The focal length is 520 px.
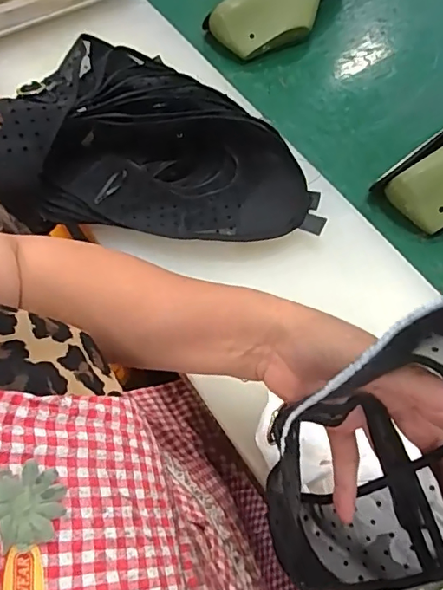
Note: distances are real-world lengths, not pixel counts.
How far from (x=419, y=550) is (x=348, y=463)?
0.221ft

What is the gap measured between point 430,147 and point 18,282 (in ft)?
1.551

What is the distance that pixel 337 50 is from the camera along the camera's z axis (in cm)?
75.4

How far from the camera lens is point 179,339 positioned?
345 millimetres

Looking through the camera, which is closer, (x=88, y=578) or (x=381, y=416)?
(x=88, y=578)

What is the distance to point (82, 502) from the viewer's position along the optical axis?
0.257 meters

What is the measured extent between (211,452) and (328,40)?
613mm

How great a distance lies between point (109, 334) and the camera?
0.362 m

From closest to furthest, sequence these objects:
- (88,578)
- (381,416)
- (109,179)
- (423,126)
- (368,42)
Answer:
1. (88,578)
2. (381,416)
3. (109,179)
4. (423,126)
5. (368,42)

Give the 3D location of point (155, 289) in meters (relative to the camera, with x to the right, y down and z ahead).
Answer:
(-0.044, -0.004, 0.350)

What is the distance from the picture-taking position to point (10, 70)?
0.684m

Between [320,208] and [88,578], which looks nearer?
[88,578]

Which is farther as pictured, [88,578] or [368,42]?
[368,42]

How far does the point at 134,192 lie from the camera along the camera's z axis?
0.532 metres

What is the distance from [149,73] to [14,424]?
0.436 meters

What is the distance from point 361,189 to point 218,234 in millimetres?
219

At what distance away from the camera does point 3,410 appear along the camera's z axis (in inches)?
9.81

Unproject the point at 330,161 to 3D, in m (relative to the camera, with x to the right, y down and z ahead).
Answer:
(0.138, -0.169, 0.641)

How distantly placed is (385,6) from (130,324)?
2.380ft

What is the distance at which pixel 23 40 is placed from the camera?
683mm

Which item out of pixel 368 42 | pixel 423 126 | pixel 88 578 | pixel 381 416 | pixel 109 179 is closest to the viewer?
pixel 88 578

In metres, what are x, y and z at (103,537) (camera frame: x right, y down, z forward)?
(-0.057, 0.118, 0.256)

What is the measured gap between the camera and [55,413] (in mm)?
271
